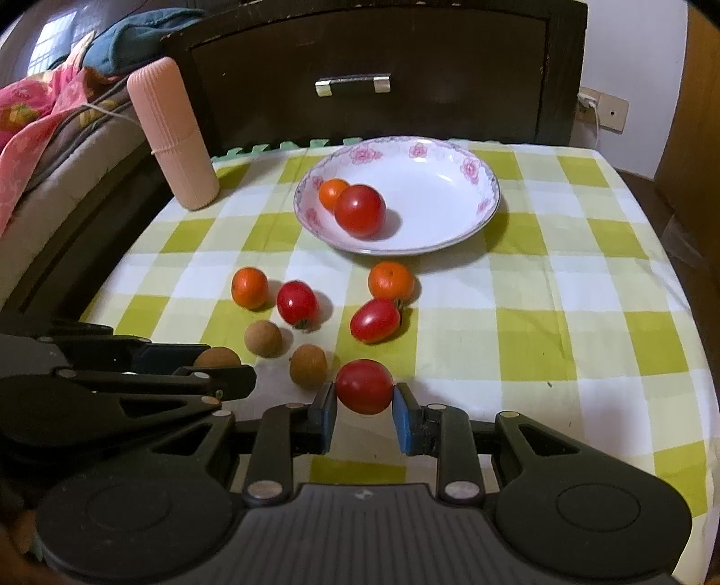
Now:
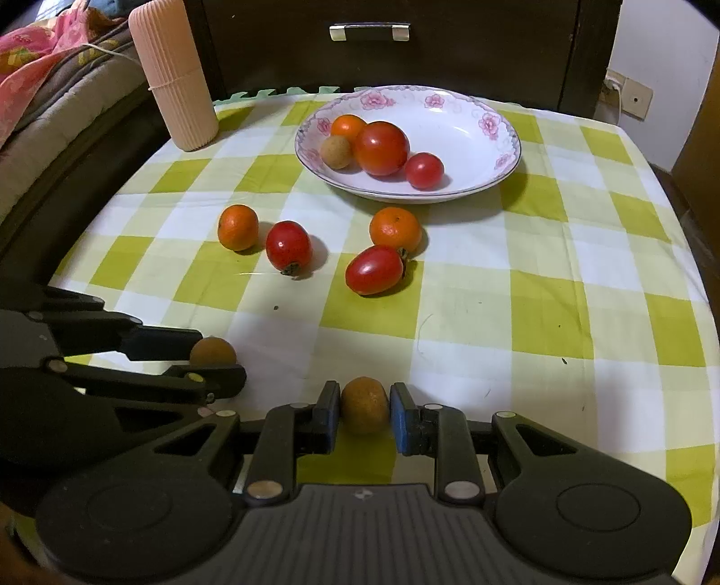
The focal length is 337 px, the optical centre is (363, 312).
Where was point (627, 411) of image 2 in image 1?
[613, 422]
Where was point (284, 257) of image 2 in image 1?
[294, 313]
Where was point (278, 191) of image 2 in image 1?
[281, 249]
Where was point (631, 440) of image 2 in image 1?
[619, 448]
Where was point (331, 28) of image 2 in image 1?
[317, 84]
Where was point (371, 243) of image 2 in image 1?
[371, 296]
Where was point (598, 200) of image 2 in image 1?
[576, 229]
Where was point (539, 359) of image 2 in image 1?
[527, 385]
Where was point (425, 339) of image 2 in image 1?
[424, 377]
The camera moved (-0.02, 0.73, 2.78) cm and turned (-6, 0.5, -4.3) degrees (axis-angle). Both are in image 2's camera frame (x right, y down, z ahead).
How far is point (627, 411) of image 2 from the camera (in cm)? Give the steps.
Same point in image 1: (613, 422)
Lens distortion: too large to triangulate
Depth by eye ≈ 14.7 cm
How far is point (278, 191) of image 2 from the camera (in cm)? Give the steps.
Same point in image 1: (281, 249)
Lens distortion: too large to triangulate
Depth by eye ≈ 26.2 cm
